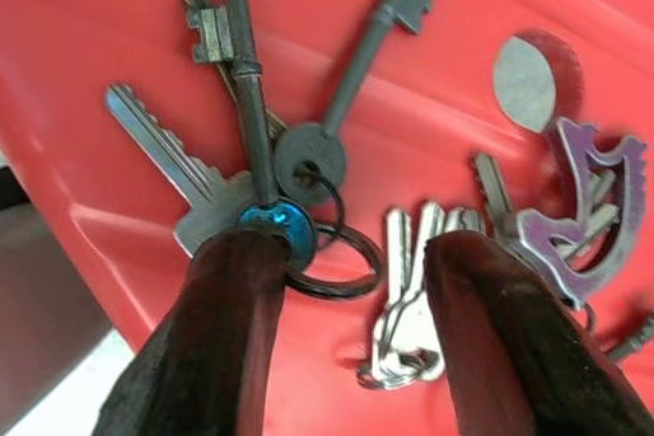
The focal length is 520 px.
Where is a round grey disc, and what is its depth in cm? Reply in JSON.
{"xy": [303, 146], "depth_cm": 11.5}
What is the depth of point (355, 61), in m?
0.117
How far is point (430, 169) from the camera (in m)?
0.131
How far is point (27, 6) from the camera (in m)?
0.100
